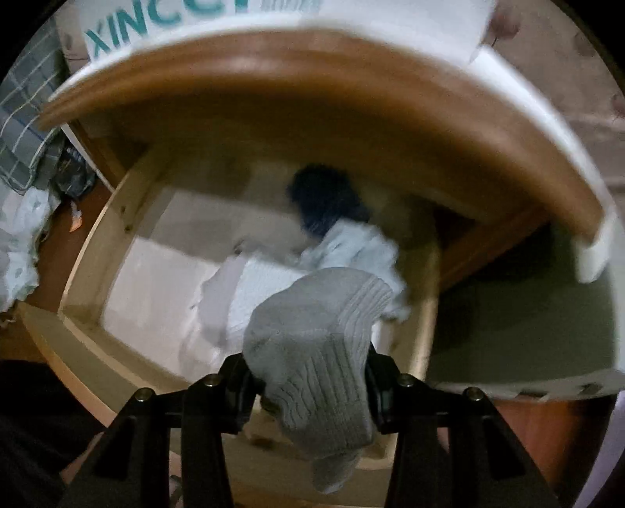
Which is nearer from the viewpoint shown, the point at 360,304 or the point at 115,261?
the point at 360,304

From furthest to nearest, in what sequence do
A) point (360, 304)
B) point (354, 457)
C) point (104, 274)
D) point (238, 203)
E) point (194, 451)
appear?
point (238, 203) → point (104, 274) → point (360, 304) → point (354, 457) → point (194, 451)

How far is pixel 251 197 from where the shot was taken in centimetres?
30.4

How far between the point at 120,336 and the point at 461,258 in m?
0.399

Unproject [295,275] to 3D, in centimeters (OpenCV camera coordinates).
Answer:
(-1.2, 0.6, 23.0)

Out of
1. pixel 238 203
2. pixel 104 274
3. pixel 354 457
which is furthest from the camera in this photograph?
pixel 238 203

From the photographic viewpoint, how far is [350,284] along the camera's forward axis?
10.7 cm

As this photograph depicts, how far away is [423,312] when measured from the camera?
206 millimetres

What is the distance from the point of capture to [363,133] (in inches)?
4.32

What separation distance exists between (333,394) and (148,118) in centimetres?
20.8

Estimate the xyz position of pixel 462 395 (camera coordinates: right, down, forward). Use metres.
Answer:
(0.055, 0.045, 0.064)

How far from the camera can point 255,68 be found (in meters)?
0.080

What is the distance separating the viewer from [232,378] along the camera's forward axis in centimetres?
8.1

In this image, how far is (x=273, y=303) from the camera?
0.106 m

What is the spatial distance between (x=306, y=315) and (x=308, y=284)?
0.021 metres

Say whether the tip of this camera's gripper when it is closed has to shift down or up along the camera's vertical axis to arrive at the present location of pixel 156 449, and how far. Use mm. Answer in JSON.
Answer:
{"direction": "down", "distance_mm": 18}

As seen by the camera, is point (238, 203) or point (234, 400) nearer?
point (234, 400)

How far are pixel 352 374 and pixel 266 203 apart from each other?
10.43 inches

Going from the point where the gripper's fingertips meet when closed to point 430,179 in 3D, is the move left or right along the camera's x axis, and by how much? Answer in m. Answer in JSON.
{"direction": "right", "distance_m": 0.074}

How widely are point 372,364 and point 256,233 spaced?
232mm

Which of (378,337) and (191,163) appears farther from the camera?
(191,163)

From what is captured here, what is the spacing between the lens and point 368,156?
4.99 inches

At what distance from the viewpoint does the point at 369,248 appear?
23.5cm

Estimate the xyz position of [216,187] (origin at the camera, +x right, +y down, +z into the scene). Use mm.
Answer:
(-131, -117, 310)

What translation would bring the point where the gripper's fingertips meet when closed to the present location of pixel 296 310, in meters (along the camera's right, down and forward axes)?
(-0.006, -0.020, -0.032)

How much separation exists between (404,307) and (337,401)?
183mm

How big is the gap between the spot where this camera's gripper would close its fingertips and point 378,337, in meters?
0.144
